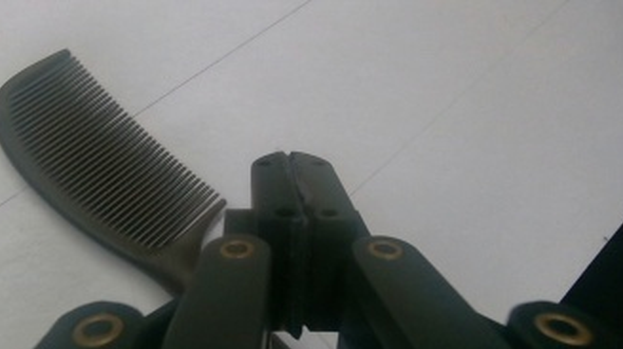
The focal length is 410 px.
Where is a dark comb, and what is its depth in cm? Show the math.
Location: (84, 156)
Edge pixels: (67, 215), (146, 132)
Span in the image = √((146 − 67)² + (215 − 132)²) = 115 px
True span ≈ 5.0 cm
Depth = focal length × true span ÷ span in the image = 410 × 5.0 ÷ 115 = 17.8 cm
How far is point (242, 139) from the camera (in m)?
0.195
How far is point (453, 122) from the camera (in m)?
0.217
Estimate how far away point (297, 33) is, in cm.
21.3
